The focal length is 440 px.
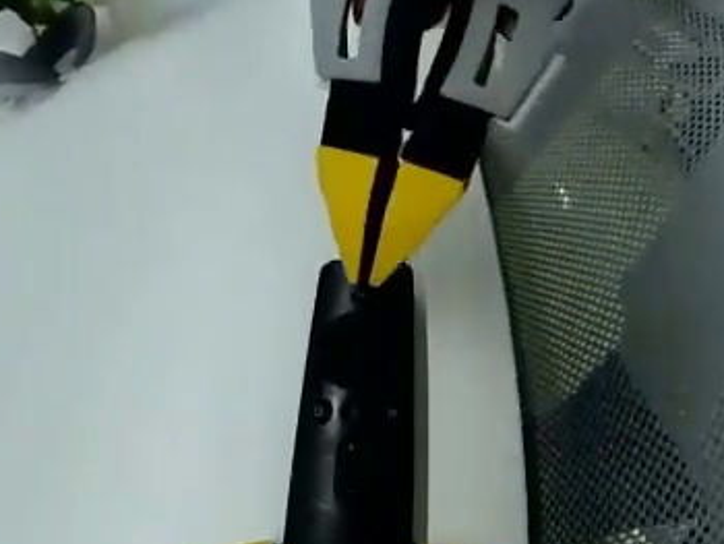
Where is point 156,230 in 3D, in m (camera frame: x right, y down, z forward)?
(-0.111, -0.025, 0.219)

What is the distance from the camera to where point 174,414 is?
151 millimetres

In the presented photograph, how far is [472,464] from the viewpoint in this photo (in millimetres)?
142

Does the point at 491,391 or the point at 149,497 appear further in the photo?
the point at 491,391

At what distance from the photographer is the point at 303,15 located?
1.613 ft

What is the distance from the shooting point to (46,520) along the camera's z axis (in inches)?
4.59

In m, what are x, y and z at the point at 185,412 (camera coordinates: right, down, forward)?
(-0.068, 0.053, 0.152)

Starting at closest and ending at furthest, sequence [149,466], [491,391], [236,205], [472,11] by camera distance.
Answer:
[472,11]
[149,466]
[491,391]
[236,205]

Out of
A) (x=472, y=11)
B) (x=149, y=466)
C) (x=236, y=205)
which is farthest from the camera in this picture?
(x=236, y=205)

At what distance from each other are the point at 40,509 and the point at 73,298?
0.354 feet

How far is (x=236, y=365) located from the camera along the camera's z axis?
16.7 cm

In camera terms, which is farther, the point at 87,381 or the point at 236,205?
the point at 236,205

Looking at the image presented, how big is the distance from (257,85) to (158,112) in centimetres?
8.5

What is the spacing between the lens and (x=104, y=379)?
0.525 feet

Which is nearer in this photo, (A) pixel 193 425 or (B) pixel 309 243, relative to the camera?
(A) pixel 193 425

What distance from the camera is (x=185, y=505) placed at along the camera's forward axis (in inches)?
5.06

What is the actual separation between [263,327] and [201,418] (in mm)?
47

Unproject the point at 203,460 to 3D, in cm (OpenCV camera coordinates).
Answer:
(-5.8, 6.7, 14.0)

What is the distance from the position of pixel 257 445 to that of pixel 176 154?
20.8 cm

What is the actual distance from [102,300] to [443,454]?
171mm

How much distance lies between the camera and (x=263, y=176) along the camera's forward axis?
0.815 ft

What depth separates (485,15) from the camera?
11.4 centimetres

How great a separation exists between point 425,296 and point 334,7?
12.4 cm
